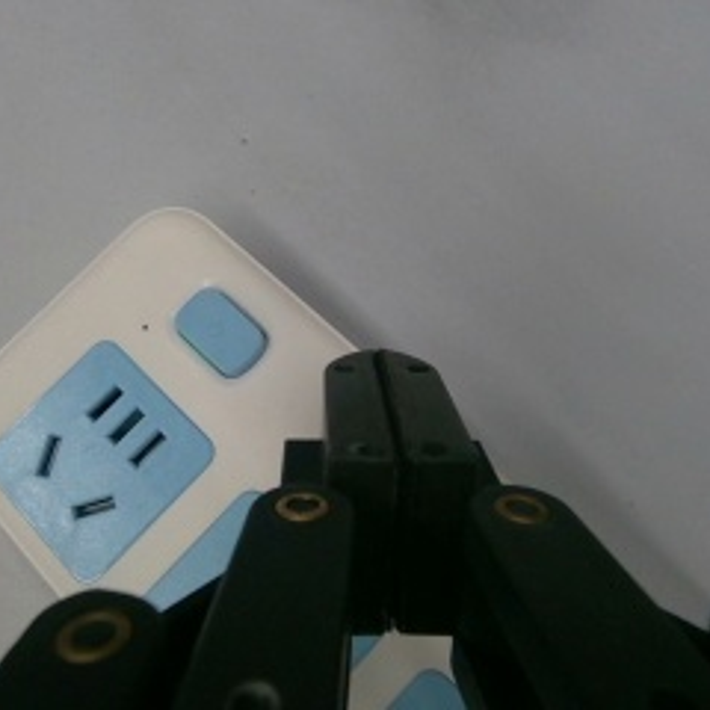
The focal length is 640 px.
> I need the width of the small blue switch button near [220, 332].
[1] 12 millimetres [2] 22 millimetres [3] 42 millimetres
1
> Estimate depth: the small blue switch button near [220, 332].
[1] 121 millimetres [2] 32 millimetres [3] 63 millimetres
1
> The small blue switch button near [220, 332] — how long is it? Roughly is fine.
18 millimetres
